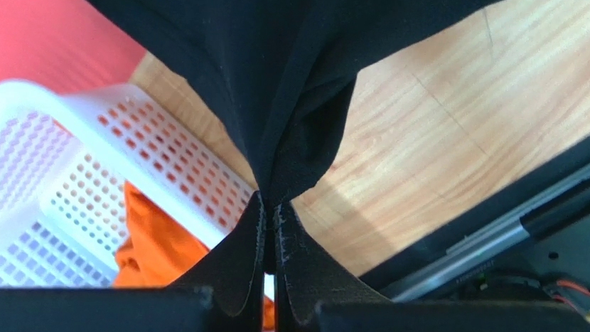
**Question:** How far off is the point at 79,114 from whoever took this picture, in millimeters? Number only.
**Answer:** 253

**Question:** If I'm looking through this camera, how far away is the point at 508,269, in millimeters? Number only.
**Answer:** 332

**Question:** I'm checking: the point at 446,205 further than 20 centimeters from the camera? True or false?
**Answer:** true

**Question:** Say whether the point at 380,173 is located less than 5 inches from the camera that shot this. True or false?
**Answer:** false

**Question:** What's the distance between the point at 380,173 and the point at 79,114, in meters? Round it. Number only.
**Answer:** 0.20

